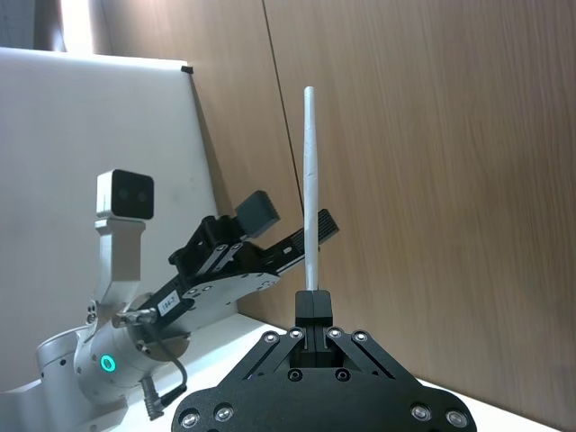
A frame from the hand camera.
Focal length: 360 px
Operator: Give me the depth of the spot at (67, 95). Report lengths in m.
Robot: Roughly 0.764 m from the viewpoint.
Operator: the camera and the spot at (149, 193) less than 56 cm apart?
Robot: Yes.
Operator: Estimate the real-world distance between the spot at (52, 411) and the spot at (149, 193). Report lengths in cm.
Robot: Around 19.2 cm, point to point.
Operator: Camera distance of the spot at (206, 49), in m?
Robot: Approximately 0.838 m.
